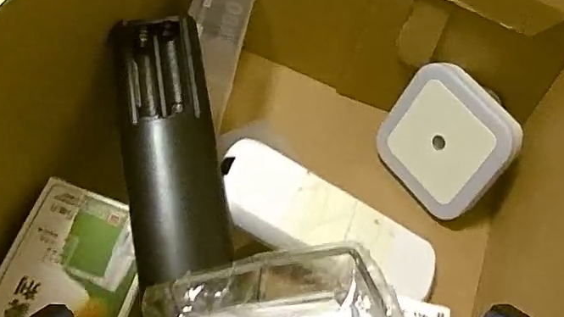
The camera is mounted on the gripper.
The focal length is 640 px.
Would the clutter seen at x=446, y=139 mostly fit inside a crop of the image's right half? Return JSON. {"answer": "yes"}
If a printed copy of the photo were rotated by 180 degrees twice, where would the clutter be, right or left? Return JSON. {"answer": "right"}
